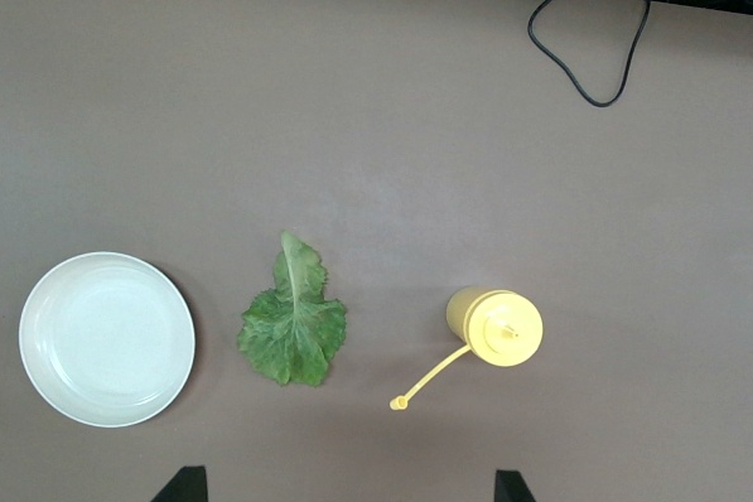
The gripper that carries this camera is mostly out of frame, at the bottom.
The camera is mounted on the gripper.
Compared with the jaws, the green lettuce leaf is off to the left.
